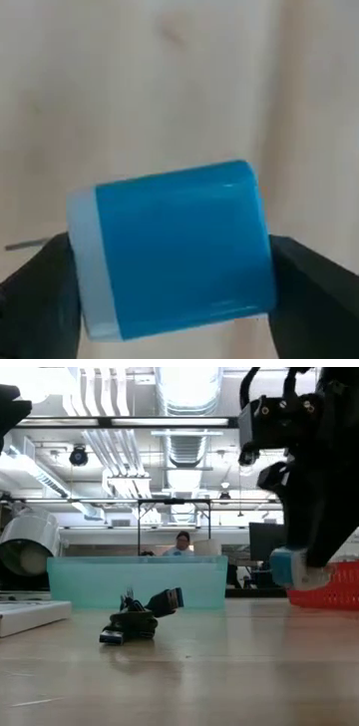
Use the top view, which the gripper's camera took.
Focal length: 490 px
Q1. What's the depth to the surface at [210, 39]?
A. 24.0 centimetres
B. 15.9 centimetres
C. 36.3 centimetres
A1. B

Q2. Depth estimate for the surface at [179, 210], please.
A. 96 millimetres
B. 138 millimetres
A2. A

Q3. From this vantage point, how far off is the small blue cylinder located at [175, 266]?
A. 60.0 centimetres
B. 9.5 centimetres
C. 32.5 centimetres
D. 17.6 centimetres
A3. B

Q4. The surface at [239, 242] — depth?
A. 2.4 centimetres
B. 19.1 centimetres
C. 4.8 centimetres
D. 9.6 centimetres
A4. D

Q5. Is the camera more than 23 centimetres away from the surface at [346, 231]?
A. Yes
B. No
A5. B

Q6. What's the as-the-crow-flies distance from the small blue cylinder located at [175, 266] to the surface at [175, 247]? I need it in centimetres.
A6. 0.4 centimetres

